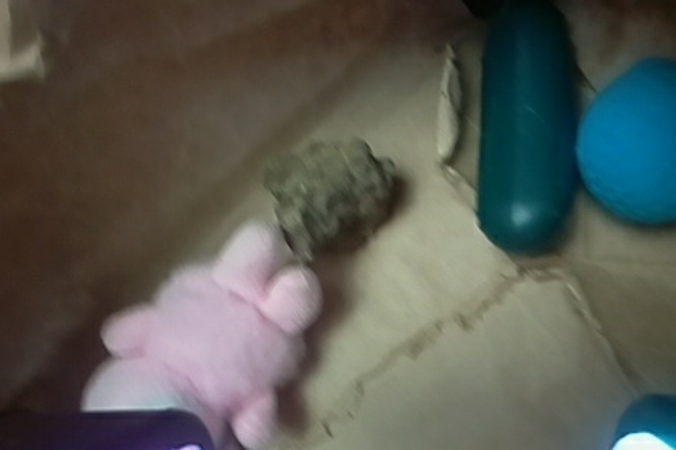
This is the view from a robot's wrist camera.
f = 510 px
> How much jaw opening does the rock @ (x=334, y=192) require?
Best guess: 3.3 cm.
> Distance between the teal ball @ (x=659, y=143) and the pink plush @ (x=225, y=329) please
Somewhere around 11.8 cm.
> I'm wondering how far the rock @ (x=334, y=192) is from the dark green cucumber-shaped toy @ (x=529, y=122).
Looks like 5.5 cm.
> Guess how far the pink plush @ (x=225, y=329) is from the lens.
Roughly 13.4 cm.
